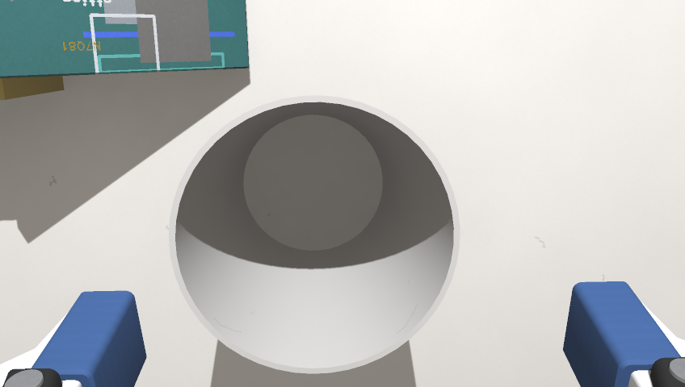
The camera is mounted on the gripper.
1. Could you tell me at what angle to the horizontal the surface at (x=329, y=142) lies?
~0°
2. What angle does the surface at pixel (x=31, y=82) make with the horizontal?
~90°
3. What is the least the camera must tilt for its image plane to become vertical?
~77°
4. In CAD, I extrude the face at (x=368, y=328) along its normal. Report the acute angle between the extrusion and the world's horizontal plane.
~8°
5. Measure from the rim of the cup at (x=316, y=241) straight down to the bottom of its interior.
~6 cm
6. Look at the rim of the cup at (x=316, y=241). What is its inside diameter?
~6 cm
